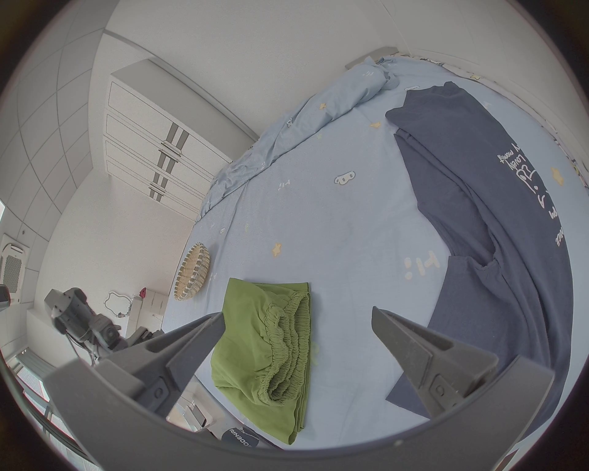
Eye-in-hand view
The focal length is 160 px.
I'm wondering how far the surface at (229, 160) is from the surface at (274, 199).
Around 115.1 centimetres, point to point.
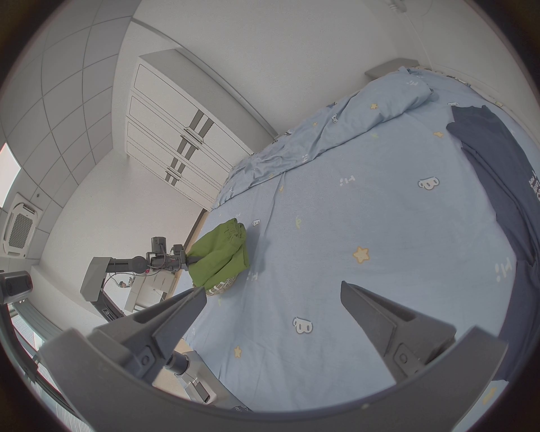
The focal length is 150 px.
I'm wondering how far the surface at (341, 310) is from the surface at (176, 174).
Around 232.1 centimetres, point to point.
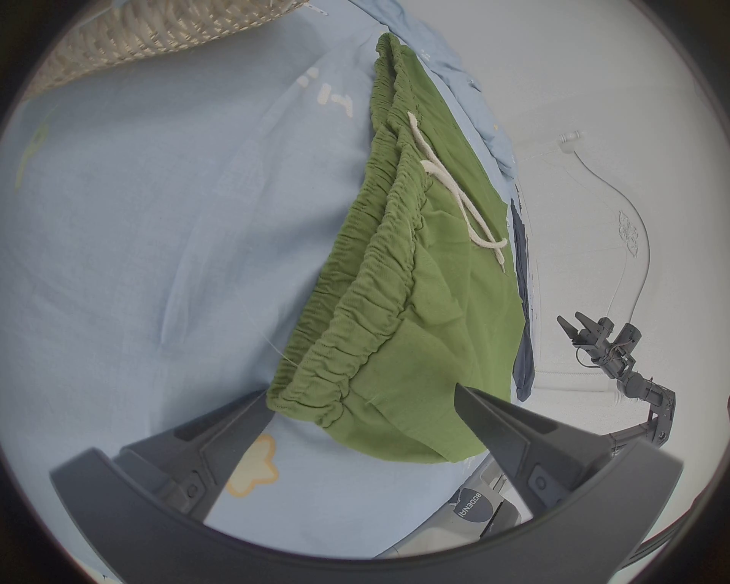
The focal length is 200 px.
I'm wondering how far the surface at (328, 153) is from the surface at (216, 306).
Around 10.6 centimetres, point to point.
